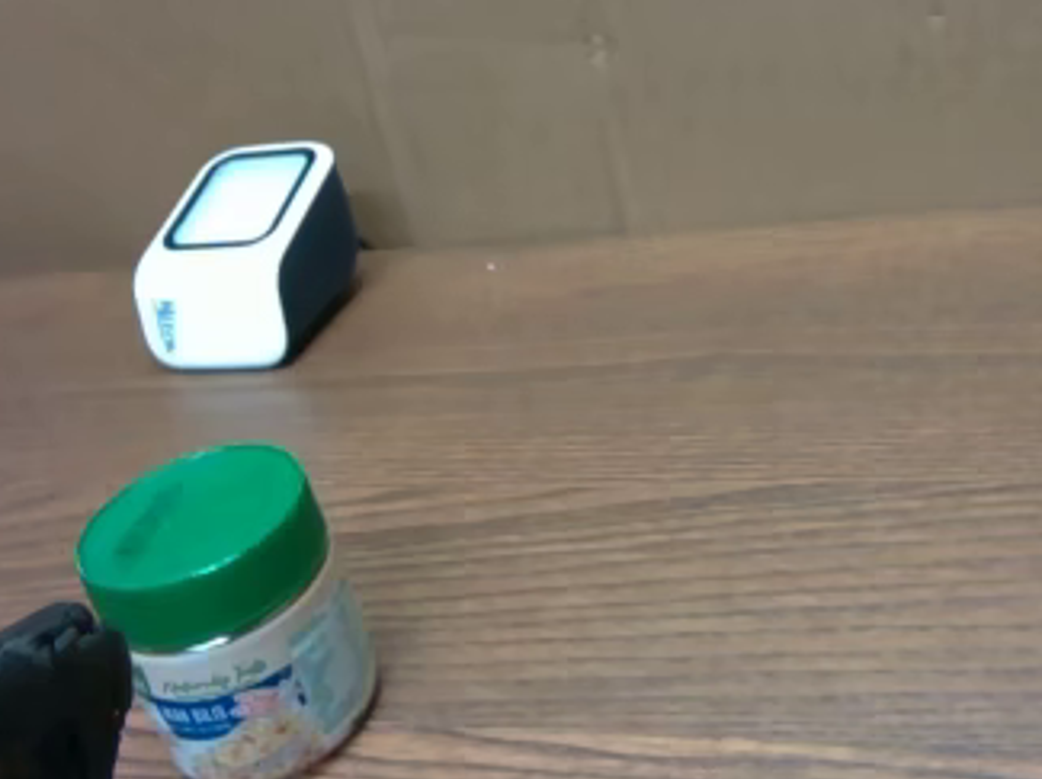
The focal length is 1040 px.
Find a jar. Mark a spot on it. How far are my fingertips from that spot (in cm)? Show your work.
Where the fingertips would meet: at (658, 662), depth ≈ 9.5 cm
Jar: at (216, 588), depth ≈ 27.8 cm
Ahead = object depth - fingertip depth = 27.8 - 9.5 = 18.3 cm
Right of the fingertips ≈ -11.9 cm
Down from the fingertips ≈ 4.8 cm
Distance = √(ahead² + right² + down²) = √(18.3² + (-11.9)² + 4.8²) = 22.4 cm
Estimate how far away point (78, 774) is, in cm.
8.6
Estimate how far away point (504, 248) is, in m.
0.663
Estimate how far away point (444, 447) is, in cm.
47.0
